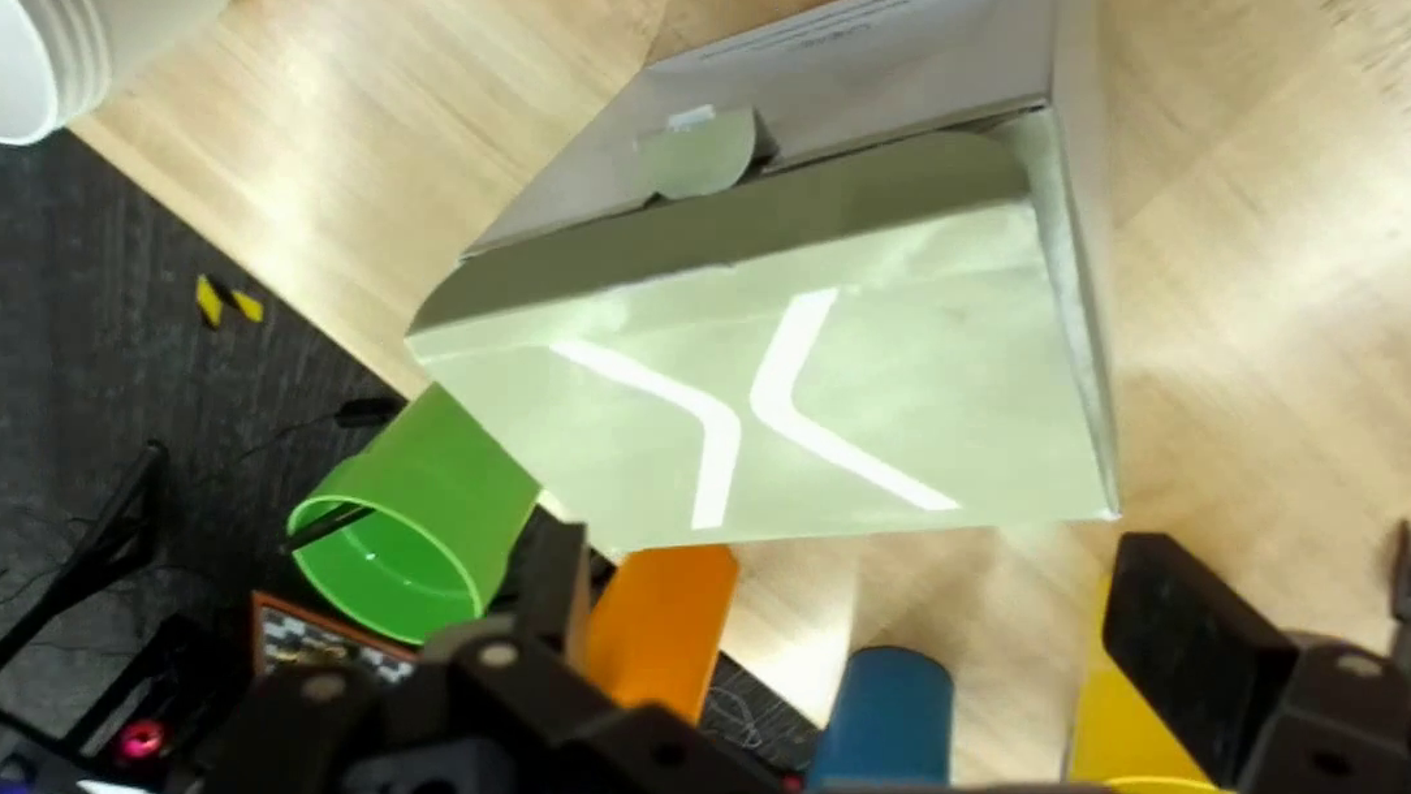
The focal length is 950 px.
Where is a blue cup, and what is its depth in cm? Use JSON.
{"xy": [885, 719], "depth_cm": 51.6}
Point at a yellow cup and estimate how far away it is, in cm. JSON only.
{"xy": [1123, 719], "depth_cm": 38.9}
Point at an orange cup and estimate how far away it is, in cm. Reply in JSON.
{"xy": [661, 626], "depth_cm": 48.7}
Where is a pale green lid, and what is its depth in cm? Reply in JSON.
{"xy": [754, 379], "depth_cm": 22.5}
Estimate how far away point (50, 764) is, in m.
1.831
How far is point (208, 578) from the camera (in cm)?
270.8
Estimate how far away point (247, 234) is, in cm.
50.3
